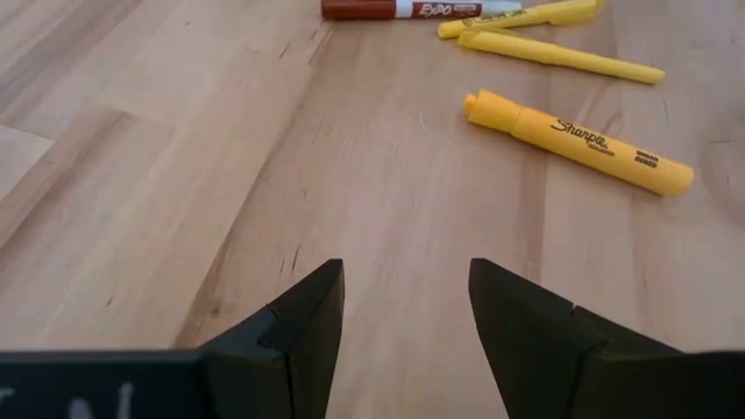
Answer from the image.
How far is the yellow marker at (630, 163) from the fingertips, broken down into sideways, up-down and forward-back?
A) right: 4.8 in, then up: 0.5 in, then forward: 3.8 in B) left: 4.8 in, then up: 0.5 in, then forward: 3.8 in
A) right: 4.8 in, then up: 0.5 in, then forward: 3.8 in
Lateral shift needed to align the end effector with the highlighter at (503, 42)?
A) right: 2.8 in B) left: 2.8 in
A) right: 2.8 in
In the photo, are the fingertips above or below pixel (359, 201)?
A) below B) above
A) below
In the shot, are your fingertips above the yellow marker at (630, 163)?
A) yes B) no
B) no
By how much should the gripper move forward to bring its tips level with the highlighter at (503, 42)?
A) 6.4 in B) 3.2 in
A) 6.4 in
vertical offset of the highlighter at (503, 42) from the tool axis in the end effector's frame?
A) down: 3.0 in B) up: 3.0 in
B) up: 3.0 in
